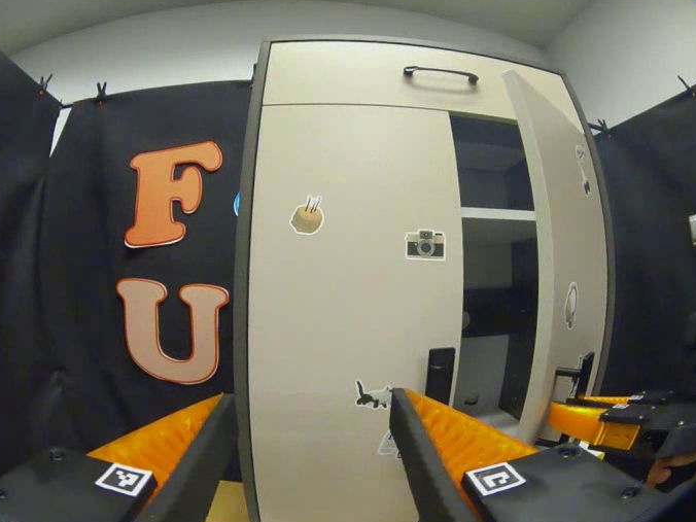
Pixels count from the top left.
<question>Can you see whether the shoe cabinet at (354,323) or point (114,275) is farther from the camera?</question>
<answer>Point (114,275) is farther.</answer>
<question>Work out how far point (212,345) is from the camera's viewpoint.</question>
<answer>75.0 cm from the camera.</answer>
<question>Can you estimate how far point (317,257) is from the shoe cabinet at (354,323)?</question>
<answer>9.8 cm</answer>
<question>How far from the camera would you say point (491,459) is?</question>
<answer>Its depth is about 8.2 cm.</answer>
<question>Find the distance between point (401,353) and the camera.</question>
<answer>Depth: 37.9 cm.</answer>
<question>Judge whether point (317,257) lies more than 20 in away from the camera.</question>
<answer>no</answer>
